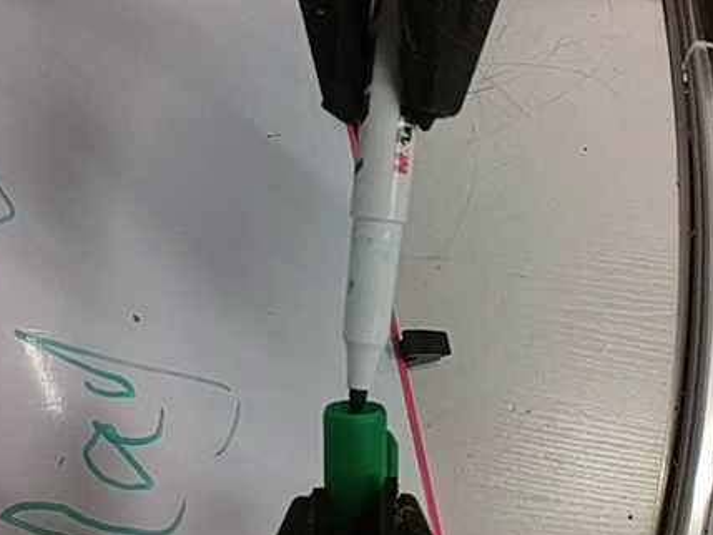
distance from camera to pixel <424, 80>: 8.4 centimeters
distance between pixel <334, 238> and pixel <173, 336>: 11.6 centimeters
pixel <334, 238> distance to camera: 28.7 centimeters
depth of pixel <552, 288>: 32.2 centimeters
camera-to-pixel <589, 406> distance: 29.1 centimeters
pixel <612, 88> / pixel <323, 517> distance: 38.8 centimeters
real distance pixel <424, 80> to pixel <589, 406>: 26.1 centimeters
